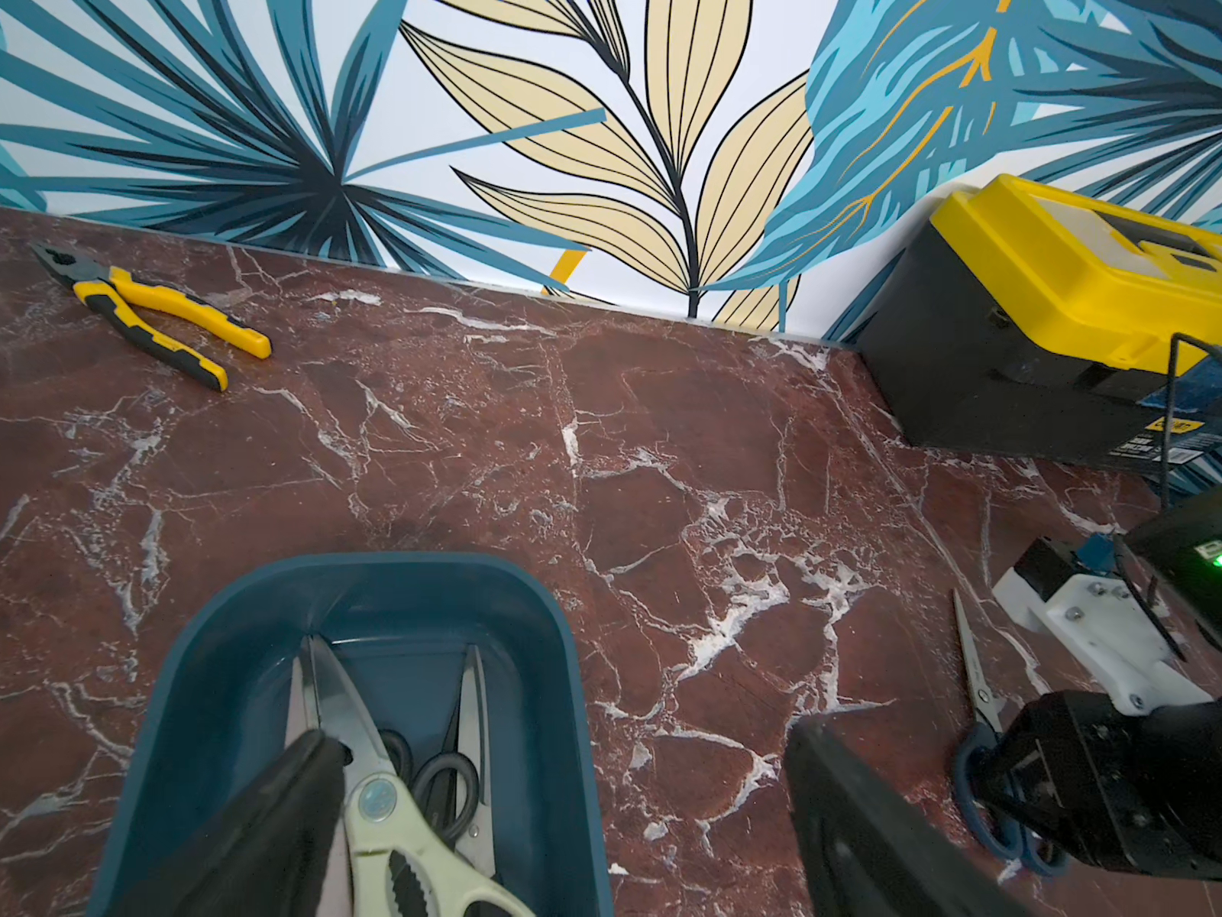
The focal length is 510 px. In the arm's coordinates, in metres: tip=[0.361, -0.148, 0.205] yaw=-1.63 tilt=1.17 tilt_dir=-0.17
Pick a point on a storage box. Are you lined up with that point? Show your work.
Storage box: at (545, 635)
Where the gripper would land if lowered straight down: (455, 839)
Gap right in the picture ~ 0.031 m
Gap up in the picture ~ 0.075 m
Picture right, in the arm's axes = (cos(yaw), sin(yaw)) = (cos(-1.63), sin(-1.63)) = (-0.059, -0.998)
Picture up, in the arm's axes = (-sin(yaw), cos(yaw)) = (0.998, -0.059)
Move = gap right * picture right + gap up * picture up = 0.031 * (-0.059, -0.998) + 0.075 * (0.998, -0.059) = (0.073, -0.035) m
Goal = tip + move = (0.361, -0.148) + (0.073, -0.035) = (0.434, -0.183) m
Distance to move = sqrt(0.073**2 + (-0.035)**2) = 0.081 m
Lined up (within 0.02 m)? 0.081 >= 0.02, so no
